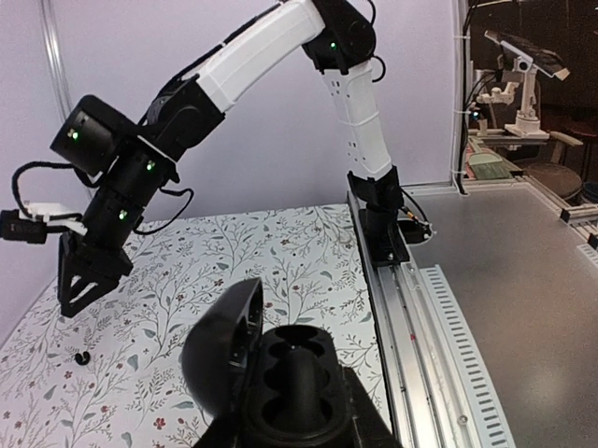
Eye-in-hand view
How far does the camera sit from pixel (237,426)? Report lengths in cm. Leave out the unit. 5.7
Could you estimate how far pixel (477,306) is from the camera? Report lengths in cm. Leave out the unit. 41.9
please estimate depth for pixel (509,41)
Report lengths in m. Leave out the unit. 0.498
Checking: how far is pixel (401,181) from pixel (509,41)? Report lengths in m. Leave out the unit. 0.442
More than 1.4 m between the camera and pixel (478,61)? no
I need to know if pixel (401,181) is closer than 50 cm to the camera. no
